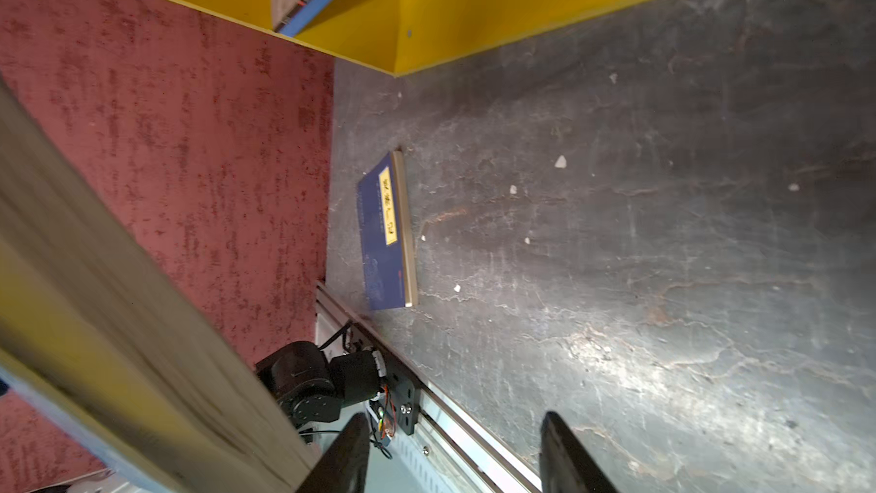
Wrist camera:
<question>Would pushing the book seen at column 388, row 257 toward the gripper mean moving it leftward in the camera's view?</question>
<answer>no</answer>
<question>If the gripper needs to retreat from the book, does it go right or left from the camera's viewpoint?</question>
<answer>right</answer>
